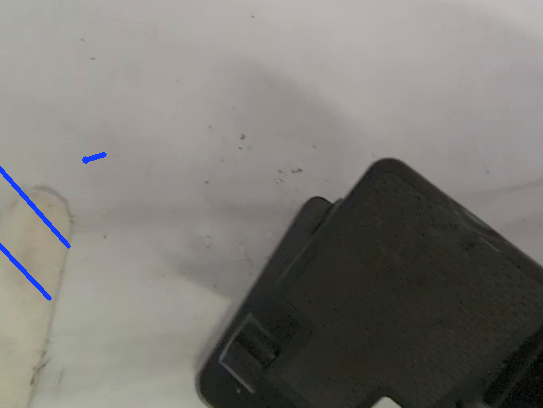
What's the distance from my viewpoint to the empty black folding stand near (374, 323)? 20 cm.
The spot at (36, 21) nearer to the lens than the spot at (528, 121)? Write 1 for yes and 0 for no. 1
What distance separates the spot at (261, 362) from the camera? 22 cm.
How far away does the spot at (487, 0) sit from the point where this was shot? 40 cm.
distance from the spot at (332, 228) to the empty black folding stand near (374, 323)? 3 cm.
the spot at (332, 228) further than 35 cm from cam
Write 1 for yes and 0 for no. 0
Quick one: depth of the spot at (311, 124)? 32 cm.
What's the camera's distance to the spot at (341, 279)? 20 cm.
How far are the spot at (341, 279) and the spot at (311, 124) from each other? 14 cm.
